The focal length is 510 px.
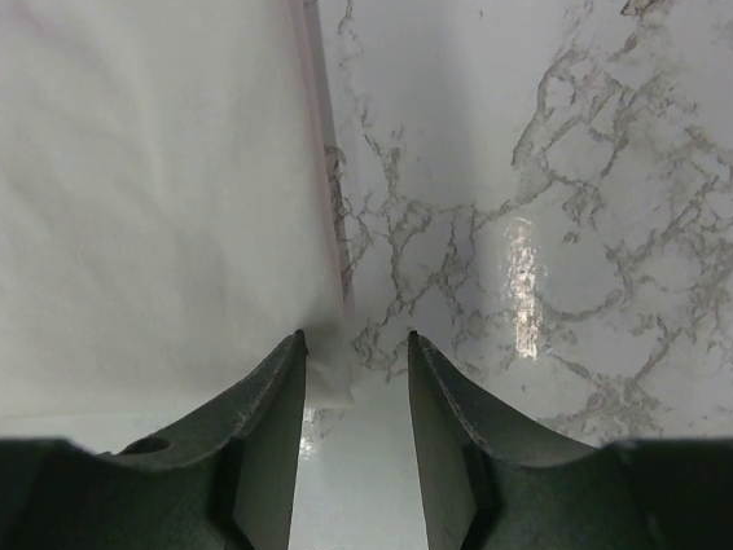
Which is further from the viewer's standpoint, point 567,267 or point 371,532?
point 371,532

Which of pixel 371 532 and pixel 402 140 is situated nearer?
pixel 402 140

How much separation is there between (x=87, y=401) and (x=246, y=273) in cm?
7.3

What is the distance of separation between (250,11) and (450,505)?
136 mm

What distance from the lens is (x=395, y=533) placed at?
6.44 inches

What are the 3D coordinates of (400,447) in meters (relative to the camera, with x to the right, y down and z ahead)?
(0.011, 0.054, 0.159)

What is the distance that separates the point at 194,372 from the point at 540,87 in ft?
0.438

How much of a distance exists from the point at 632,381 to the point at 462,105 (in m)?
0.093

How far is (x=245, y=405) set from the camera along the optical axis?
0.093 metres

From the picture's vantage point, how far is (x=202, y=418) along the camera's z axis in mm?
87

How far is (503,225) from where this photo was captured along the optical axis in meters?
0.144

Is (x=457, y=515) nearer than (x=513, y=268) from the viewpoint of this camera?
Yes

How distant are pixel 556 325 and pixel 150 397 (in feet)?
0.427

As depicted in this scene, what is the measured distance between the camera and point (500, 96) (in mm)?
139

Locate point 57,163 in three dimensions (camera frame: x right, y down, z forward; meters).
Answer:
(-0.097, -0.035, 0.156)

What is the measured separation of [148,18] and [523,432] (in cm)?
14.9

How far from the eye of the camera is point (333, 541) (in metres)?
0.167

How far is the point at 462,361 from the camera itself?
5.97 inches

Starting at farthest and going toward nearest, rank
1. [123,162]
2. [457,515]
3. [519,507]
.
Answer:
[123,162]
[457,515]
[519,507]

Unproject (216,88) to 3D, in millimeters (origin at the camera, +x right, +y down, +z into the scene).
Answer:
(-43, -54, 146)

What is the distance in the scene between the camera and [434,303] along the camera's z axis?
5.91 inches

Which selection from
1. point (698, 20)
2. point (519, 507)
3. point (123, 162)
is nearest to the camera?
point (519, 507)

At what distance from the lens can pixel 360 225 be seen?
0.150 meters
